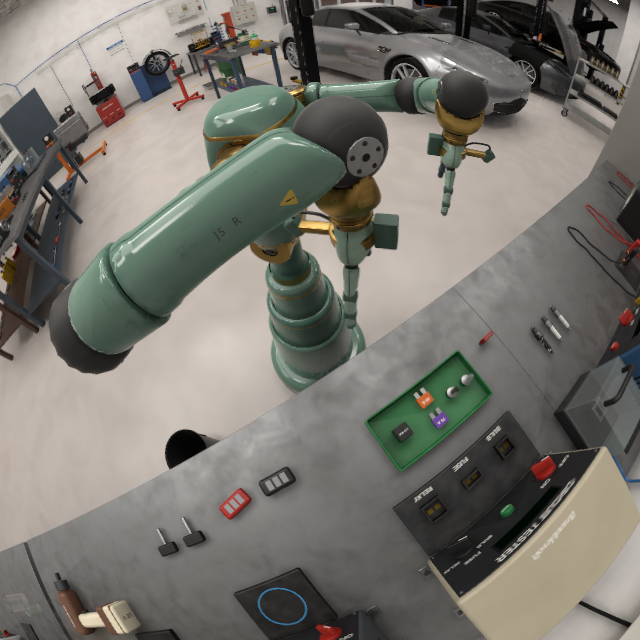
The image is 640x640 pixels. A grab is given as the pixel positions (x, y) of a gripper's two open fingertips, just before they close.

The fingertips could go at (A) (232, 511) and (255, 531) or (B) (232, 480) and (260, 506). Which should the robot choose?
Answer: B

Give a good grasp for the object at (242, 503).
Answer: [[226, 492], [246, 514]]

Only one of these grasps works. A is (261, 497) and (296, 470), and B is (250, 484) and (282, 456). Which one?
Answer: A

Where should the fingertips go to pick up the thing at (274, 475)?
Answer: [[268, 468], [284, 495]]

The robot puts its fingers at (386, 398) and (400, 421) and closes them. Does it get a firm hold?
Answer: No

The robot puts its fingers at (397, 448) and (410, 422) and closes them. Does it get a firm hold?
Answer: Yes

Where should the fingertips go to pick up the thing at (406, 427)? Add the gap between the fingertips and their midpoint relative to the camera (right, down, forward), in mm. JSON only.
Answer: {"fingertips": [[389, 440], [411, 425]], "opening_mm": 50, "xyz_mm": [150, 210, 499]}

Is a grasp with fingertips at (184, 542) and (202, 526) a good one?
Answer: Yes

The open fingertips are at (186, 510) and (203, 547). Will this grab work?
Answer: Yes

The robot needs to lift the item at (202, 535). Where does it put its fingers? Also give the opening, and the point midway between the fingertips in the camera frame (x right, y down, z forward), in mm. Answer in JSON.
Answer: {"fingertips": [[180, 543], [206, 525]], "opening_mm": 88, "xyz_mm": [-260, 441, 444]}

